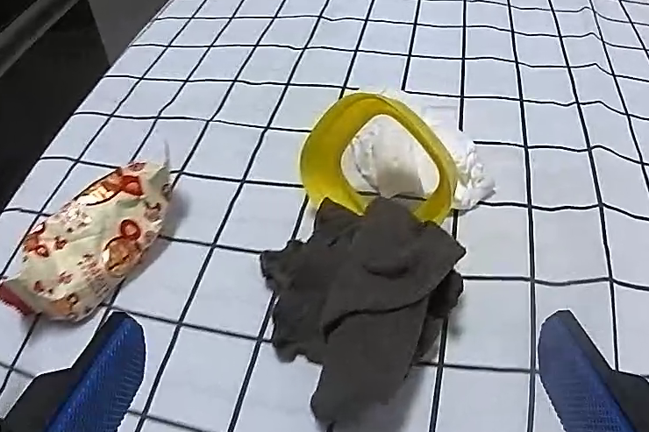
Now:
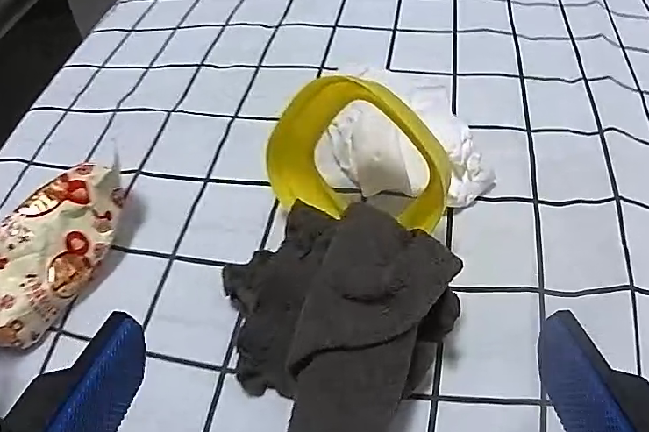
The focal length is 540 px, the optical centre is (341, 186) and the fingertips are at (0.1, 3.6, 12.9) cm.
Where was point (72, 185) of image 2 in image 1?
[126, 179]
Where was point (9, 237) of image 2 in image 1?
[68, 222]
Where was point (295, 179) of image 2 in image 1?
[323, 181]
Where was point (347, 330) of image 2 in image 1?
[370, 299]
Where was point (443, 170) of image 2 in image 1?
[451, 176]
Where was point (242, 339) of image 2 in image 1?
[277, 313]
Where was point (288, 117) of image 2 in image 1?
[319, 129]
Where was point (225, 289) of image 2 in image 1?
[262, 271]
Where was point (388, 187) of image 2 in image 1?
[404, 191]
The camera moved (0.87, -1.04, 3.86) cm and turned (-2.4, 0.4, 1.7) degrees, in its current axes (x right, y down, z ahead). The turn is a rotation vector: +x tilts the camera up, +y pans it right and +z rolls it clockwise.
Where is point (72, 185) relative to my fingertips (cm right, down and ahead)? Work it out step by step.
Match in image 1: (126, 179)
Lens distortion: too large to triangulate
Depth ≈ 22.1 cm
Right of the camera ≈ -12.1 cm
Down from the camera ≈ 0.0 cm
From the fingertips = (right, down, depth) − fingertips = (-12.1, 0.0, 22.1) − (0.1, 3.6, 12.9) = (-12.2, -3.6, 9.2) cm
Between the fingers? no
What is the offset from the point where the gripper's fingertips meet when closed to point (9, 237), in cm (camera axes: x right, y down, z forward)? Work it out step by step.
Match in image 1: (68, 222)
Lens distortion: too large to triangulate
Depth ≈ 20.1 cm
Right of the camera ≈ -14.4 cm
Down from the camera ≈ 2.2 cm
From the fingertips = (right, down, depth) − fingertips = (-14.4, 2.2, 20.1) − (0.1, 3.6, 12.9) = (-14.5, -1.4, 7.2) cm
Between the fingers? no
